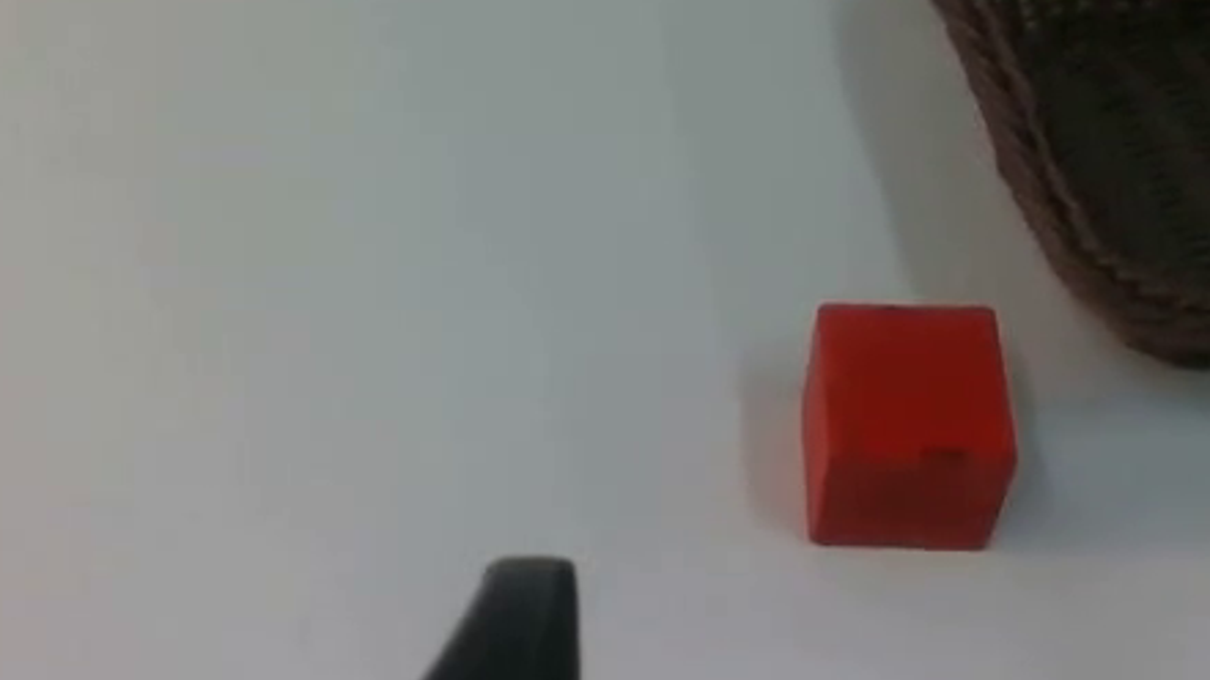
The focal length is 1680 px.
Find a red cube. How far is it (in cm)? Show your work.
Position in the image: (915, 423)
Endpoints: (909, 305), (909, 547)
Size in pixels = 547 − 305 = 242 px
True size ≈ 6.6 cm
Distance = focal length × true size / size in pixels = 1680 × 6.6 / 242 = 45.8 cm
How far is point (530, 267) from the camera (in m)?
0.530
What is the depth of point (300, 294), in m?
0.520
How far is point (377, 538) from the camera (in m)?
0.465
